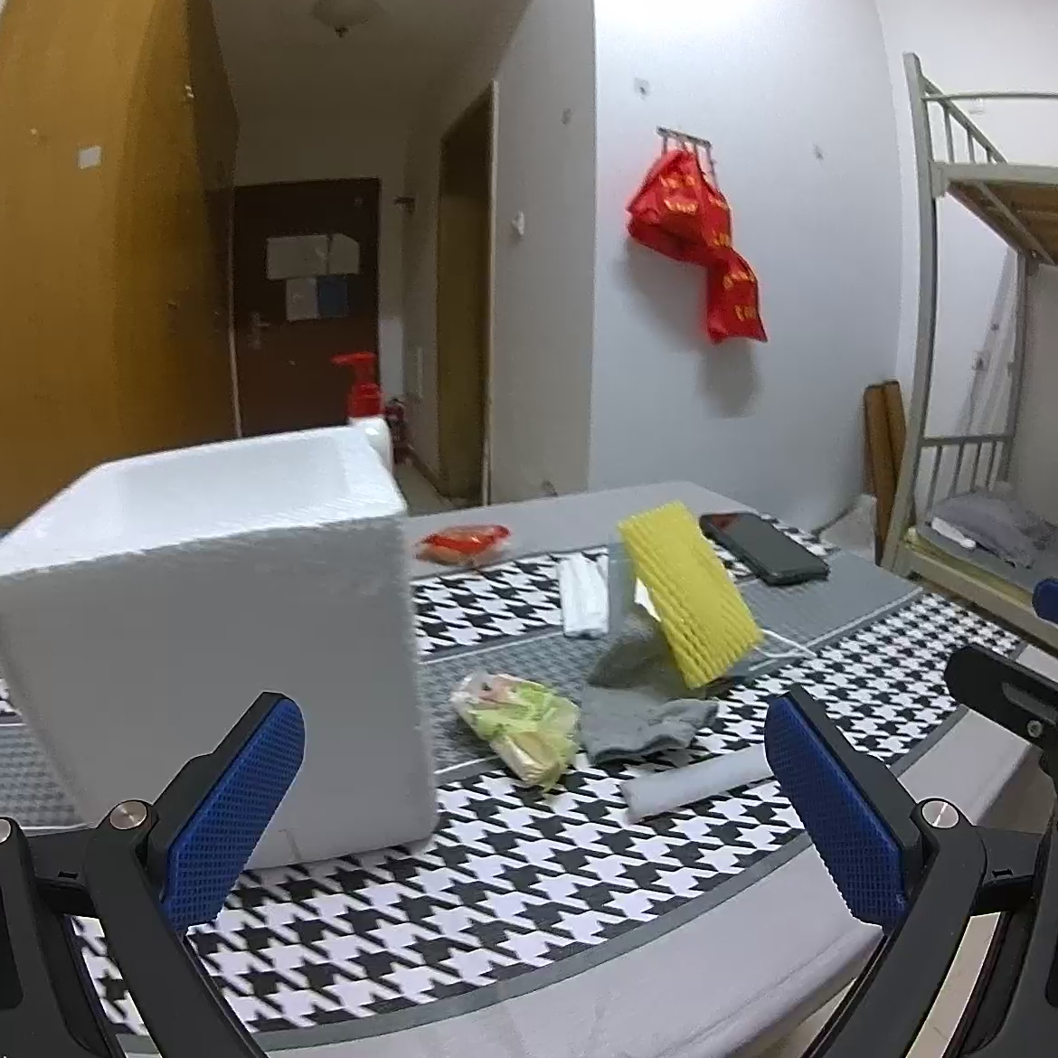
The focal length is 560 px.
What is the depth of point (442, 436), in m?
2.987
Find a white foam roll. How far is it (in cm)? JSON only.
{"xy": [696, 786], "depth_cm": 25.2}
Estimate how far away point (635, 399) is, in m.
1.558
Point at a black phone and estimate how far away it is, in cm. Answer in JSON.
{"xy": [768, 548], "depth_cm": 52.8}
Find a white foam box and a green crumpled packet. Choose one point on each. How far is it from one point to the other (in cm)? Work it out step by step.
White foam box: pixel (212, 627), depth ≈ 16.6 cm
Green crumpled packet: pixel (518, 717), depth ≈ 27.9 cm
Gap across the image ≈ 12.1 cm
Depth gap = 27.9 - 16.6 = 11.3 cm
Straight-line distance = sqrt(gap across the image^2 + depth gap^2) = sqrt(12.1^2 + 11.3^2) = 16.6 cm
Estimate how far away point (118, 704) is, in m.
0.152
